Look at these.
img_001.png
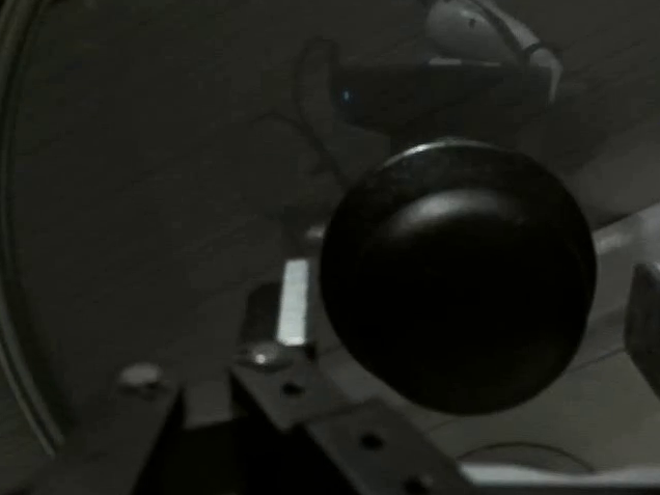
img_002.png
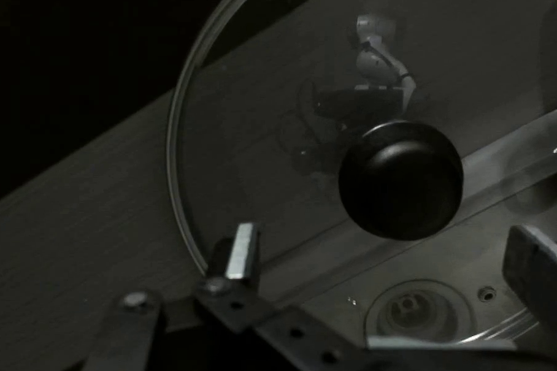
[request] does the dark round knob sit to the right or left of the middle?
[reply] Right
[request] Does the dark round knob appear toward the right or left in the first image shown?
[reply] Right
